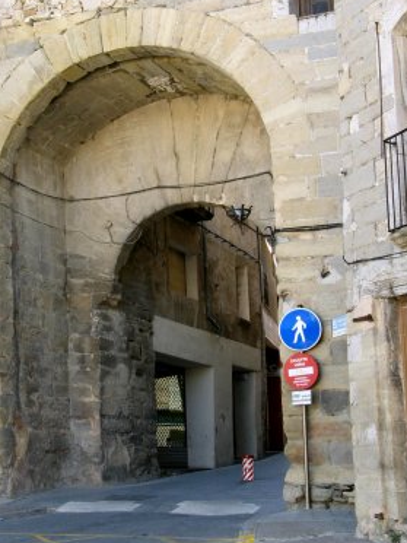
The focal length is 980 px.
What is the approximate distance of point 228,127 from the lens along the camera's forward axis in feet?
44.4

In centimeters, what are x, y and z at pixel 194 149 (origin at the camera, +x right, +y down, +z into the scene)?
(-12, -171, 1373)

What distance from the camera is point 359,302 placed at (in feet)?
27.9

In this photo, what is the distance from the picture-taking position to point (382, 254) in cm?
831

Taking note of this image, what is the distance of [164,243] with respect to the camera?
17142mm

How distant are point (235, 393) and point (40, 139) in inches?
414

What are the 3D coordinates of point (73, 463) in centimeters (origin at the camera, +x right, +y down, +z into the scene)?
(-181, 267, 1375)

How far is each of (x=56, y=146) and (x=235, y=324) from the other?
884 centimetres

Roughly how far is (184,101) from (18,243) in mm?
3143

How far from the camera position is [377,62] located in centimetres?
864

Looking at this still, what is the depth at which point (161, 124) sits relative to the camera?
1397 centimetres

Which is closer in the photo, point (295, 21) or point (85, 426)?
point (295, 21)

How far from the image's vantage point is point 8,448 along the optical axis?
40.0 ft

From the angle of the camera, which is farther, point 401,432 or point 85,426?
point 85,426

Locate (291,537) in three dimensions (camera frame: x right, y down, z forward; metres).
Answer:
(0.72, 2.20, 8.29)

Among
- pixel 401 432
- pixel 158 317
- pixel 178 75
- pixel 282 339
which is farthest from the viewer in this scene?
pixel 158 317

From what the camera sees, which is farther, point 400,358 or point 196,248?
point 196,248

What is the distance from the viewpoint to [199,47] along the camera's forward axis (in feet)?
39.4

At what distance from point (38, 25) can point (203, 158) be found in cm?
290

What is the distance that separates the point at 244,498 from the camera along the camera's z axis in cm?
1243

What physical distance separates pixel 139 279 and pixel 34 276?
2.67 meters

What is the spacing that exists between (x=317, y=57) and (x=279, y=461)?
1067 cm

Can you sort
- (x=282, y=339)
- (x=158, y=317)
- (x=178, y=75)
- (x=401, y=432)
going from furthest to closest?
(x=158, y=317) → (x=178, y=75) → (x=282, y=339) → (x=401, y=432)
